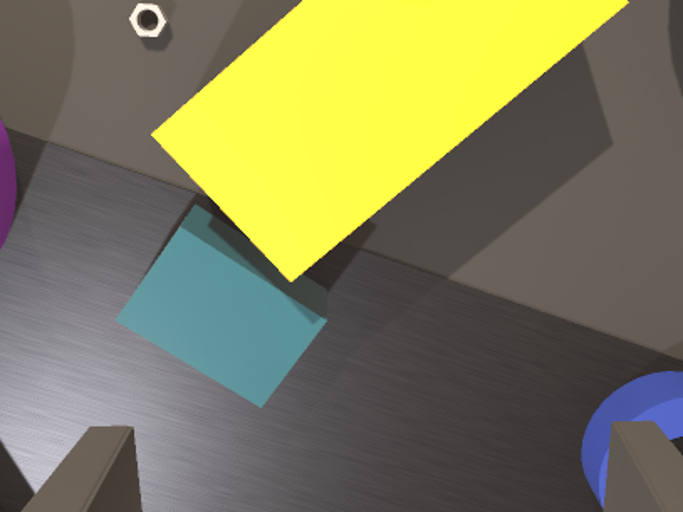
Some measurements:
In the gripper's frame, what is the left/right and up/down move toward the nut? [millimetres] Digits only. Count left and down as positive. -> 71, -69
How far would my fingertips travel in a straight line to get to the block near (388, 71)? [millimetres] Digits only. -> 107
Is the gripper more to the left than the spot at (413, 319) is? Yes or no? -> yes
